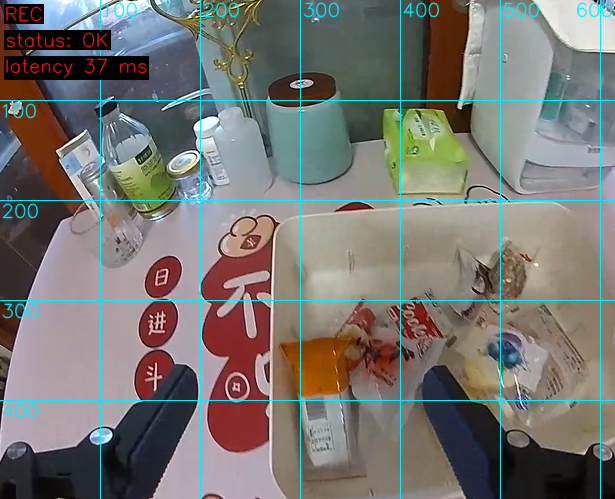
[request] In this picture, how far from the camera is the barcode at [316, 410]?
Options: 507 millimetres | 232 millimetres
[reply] 232 millimetres
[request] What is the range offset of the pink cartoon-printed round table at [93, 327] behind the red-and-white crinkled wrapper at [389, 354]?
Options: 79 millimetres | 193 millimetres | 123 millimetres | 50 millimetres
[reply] 123 millimetres
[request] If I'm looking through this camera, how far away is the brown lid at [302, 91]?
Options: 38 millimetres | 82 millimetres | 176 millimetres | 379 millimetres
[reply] 379 millimetres
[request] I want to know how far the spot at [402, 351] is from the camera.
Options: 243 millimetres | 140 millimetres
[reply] 243 millimetres
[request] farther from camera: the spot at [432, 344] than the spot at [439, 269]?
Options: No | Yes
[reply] No
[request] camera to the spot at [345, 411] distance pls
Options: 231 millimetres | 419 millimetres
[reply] 231 millimetres
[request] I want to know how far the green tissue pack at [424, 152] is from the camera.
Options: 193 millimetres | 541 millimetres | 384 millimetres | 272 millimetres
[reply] 384 millimetres
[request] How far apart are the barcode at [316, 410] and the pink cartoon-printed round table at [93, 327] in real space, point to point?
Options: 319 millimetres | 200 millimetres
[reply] 319 millimetres
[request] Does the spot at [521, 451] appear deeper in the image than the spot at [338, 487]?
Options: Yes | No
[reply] No
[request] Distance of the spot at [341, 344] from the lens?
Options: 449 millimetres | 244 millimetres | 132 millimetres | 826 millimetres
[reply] 244 millimetres
